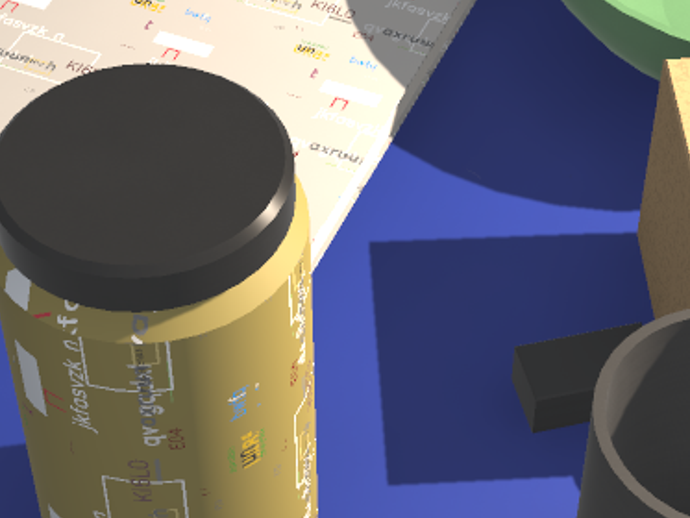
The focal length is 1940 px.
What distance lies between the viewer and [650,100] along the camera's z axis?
0.664 m

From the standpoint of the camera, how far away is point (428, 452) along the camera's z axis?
22.11 inches

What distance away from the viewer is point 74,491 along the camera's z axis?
47.9cm

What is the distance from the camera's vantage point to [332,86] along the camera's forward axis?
64.9 cm

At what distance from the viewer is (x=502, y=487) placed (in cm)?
55.3

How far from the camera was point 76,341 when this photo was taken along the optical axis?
0.432 metres

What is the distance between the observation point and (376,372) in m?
0.582

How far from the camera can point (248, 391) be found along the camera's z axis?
0.453 m
